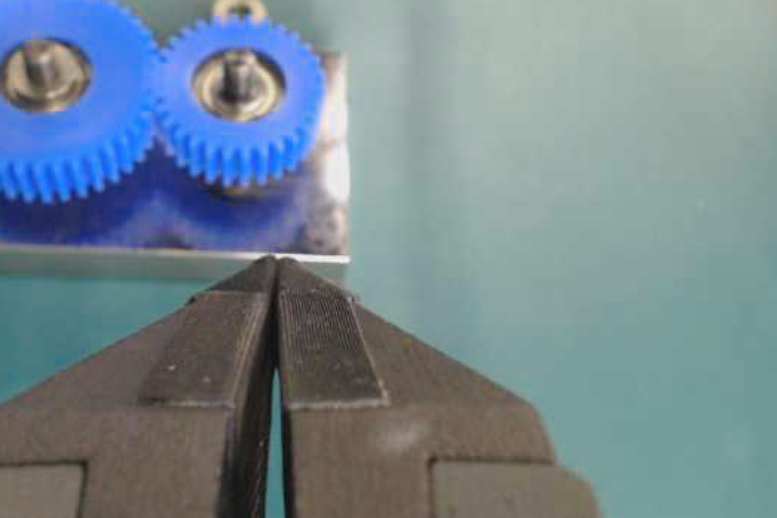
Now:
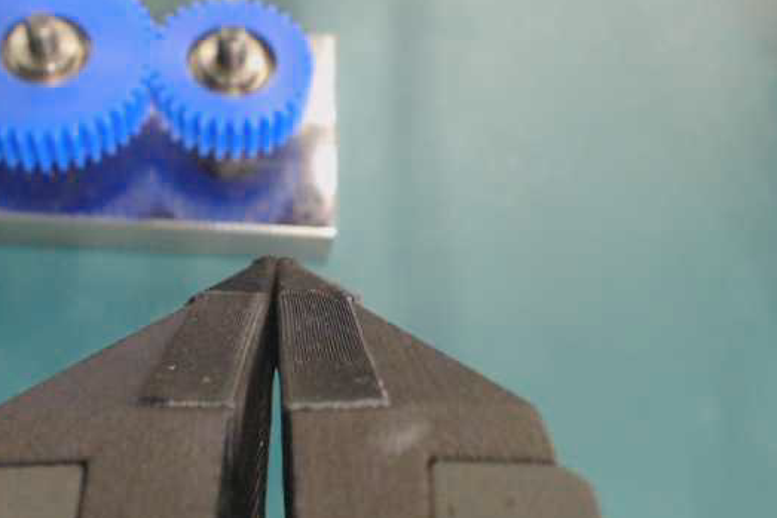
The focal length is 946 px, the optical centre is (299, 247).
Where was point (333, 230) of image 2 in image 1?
[347, 257]
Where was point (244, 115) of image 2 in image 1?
[252, 140]
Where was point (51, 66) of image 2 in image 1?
[51, 93]
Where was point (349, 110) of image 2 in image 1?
[362, 130]
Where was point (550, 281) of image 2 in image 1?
[574, 306]
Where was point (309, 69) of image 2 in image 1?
[320, 91]
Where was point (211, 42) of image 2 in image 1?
[217, 65]
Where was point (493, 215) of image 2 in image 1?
[513, 238]
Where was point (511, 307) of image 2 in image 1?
[534, 335]
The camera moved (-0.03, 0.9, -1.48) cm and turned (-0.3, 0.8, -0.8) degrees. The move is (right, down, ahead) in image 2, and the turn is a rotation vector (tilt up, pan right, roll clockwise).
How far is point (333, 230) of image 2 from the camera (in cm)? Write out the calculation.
Match in image 1: (347, 257)
Lens distortion: small
Corrected for the turn = (347, 257) rotated by (0.3, -0.8, 0.8) degrees = (334, 253)
Shift in y = 253 − 230 = 23 px
Pixels from centre = 253 − 247 = 6 px
Depth = (focal length × move down − pixels from centre × move ahead) ÷ shift = (946 × 0.9 − 6 × (-1.48)) ÷ 23 = (851.4 − (-8.88)) ÷ 23 = 860.28 ÷ 23 = 37.4 cm
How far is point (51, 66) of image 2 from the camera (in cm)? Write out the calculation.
Match in image 1: (51, 93)
Lens distortion: small
Corrected for the turn = (51, 93) rotated by (0.3, -0.8, 0.8) degrees = (39, 84)
Shift in y = 84 − 66 = 18 px
Pixels from centre = 84 − 247 = -163 px
Depth = (focal length × move down − pixels from centre × move ahead) ÷ shift = (946 × 0.9 − (-163) × (-1.48)) ÷ 18 = (851.4 − 241.24) ÷ 18 = 610.16 ÷ 18 = 33.9 cm
